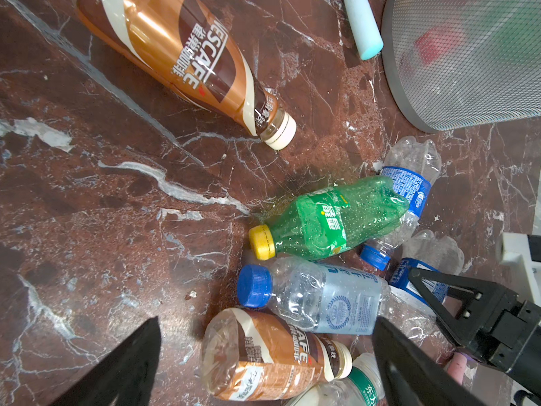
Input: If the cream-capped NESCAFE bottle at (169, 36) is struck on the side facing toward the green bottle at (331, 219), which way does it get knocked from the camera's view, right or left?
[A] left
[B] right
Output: A
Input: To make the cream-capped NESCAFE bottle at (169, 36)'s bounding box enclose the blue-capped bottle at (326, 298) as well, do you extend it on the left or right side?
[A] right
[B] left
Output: A
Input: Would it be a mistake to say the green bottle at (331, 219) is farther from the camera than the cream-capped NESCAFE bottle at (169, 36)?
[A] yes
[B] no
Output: B
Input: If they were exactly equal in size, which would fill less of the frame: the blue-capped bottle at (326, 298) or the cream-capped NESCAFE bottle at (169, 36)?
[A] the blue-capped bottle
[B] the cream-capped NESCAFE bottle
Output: A
